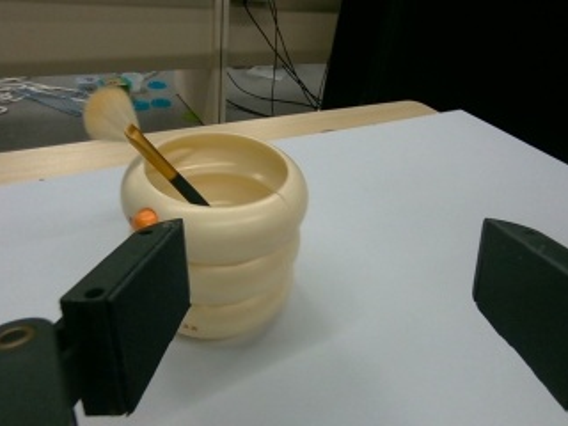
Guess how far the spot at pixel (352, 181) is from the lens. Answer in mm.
408 millimetres from the camera.
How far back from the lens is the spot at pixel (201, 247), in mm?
It's about 187 millimetres away.
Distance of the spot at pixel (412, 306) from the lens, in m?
0.280 metres.
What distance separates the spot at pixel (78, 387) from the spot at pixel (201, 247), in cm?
About 12.1 centimetres apart.
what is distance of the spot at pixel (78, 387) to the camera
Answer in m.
I'd say 0.067 metres.
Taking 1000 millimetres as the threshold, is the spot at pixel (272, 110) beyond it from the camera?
Yes
